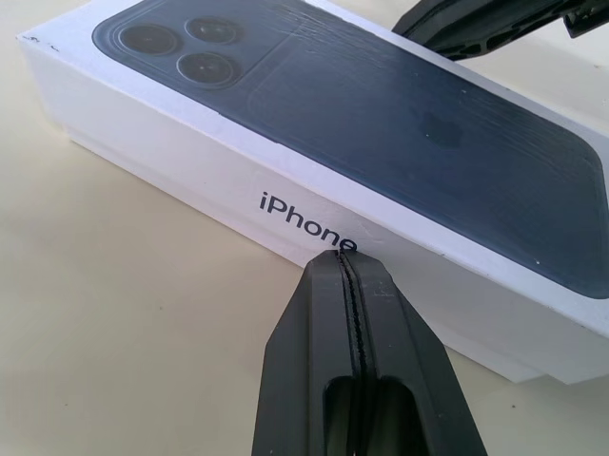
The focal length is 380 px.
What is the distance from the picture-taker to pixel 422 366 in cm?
6.0

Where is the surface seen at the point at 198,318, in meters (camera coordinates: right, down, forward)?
(-0.031, 0.026, 0.110)

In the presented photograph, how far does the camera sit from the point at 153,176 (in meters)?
0.12

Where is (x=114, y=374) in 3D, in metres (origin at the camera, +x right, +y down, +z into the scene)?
(-0.051, 0.039, 0.100)

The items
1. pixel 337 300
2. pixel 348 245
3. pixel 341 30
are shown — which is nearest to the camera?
pixel 337 300

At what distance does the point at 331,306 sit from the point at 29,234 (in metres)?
0.10

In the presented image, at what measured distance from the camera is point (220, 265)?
119mm

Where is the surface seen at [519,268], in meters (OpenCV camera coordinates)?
(0.050, 0.009, 0.086)

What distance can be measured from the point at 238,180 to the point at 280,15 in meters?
0.07

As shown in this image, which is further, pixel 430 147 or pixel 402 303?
pixel 430 147

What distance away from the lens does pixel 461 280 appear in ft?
0.29

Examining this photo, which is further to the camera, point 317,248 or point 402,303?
point 317,248

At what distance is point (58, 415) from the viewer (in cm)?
9.3

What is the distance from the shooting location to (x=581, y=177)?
0.12 metres

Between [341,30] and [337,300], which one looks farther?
[341,30]

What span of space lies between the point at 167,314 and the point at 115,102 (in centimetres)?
6.0

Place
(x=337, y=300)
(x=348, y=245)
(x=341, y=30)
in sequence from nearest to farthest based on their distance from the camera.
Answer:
(x=337, y=300) → (x=348, y=245) → (x=341, y=30)

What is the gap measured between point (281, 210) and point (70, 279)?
67mm

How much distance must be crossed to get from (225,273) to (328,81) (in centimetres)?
6.7

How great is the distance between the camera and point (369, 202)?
0.09m

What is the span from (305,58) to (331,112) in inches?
1.03

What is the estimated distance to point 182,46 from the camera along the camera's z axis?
105 mm

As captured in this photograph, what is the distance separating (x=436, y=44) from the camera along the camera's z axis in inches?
6.20
